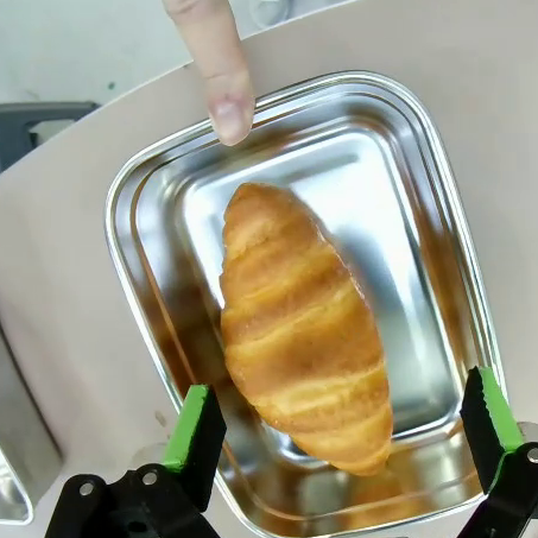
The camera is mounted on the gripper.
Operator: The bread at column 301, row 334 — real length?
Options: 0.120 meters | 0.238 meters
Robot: 0.120 meters
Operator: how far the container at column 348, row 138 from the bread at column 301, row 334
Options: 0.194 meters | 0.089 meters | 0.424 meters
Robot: 0.089 meters
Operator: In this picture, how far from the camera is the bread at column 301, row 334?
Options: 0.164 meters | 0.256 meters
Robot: 0.164 meters
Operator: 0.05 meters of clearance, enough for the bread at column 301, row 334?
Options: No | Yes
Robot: No
